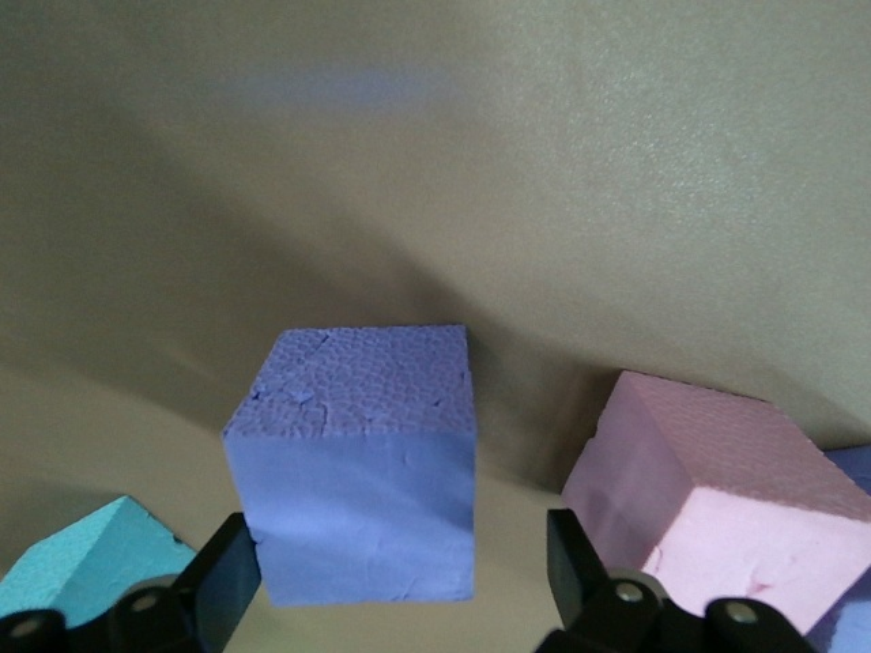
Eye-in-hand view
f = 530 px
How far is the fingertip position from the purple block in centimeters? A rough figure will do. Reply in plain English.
Close to 5 cm.

